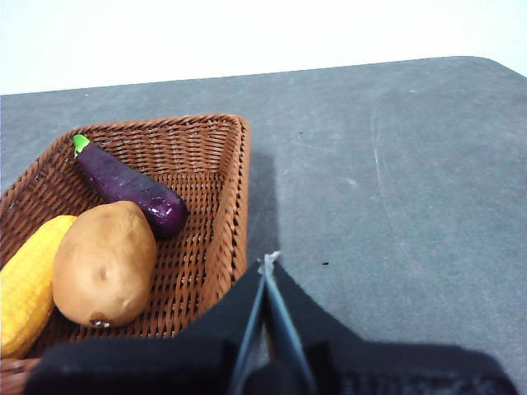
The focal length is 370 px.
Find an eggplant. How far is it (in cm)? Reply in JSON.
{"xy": [116, 181], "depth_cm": 31.6}
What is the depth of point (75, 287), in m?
0.214
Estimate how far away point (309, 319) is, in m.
0.087
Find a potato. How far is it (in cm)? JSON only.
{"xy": [107, 254], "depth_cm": 22.3}
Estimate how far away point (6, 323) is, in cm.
20.3
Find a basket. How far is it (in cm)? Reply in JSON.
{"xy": [196, 154], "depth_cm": 39.6}
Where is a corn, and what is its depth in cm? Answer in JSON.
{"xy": [26, 306], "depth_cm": 21.4}
